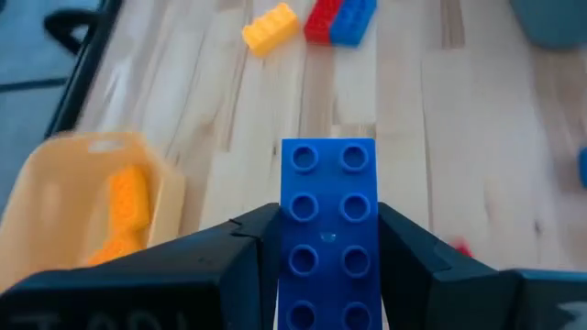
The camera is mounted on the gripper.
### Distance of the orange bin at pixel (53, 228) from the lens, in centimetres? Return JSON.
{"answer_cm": 29.4}

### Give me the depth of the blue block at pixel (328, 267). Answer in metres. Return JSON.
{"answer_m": 0.091}

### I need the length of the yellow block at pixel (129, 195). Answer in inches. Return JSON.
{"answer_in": 2.7}

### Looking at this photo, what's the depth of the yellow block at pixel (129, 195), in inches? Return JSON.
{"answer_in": 12.1}

